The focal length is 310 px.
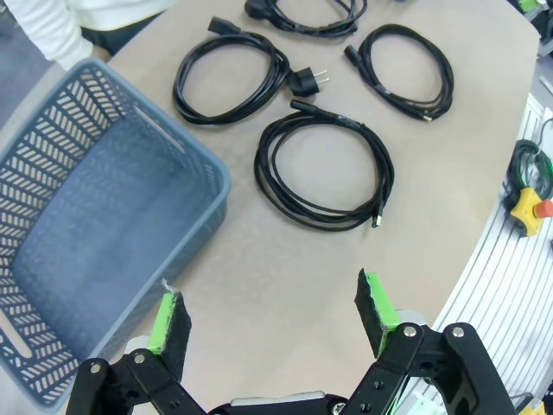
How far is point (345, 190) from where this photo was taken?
385 mm

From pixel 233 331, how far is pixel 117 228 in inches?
7.44

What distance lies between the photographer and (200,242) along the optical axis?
31.7cm

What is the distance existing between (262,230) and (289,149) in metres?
0.107

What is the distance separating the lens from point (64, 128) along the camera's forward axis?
0.296 meters

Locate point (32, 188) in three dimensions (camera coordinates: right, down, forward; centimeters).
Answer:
(-30.5, -2.9, 30.3)

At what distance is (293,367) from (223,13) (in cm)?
51.5

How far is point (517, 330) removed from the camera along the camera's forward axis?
0.516 m

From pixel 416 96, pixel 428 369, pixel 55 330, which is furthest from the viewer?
pixel 416 96

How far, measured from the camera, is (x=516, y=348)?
509 mm

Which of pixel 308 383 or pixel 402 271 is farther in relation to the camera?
pixel 402 271

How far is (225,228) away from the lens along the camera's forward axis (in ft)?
1.202

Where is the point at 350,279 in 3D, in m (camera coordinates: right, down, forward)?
(0.087, 0.081, 0.367)

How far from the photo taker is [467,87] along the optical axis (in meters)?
0.434

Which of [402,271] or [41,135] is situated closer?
[41,135]

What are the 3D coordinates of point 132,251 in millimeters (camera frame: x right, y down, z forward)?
(-176, 47, 349)

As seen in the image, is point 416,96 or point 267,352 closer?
point 267,352

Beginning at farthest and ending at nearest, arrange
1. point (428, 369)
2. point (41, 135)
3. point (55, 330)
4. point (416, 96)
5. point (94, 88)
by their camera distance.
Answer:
point (416, 96)
point (55, 330)
point (94, 88)
point (41, 135)
point (428, 369)

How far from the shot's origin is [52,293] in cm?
32.9

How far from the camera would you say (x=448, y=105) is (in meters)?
0.410

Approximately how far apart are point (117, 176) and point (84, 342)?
220 millimetres

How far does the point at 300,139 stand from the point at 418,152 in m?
0.169

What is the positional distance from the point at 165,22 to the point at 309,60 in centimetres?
23.8
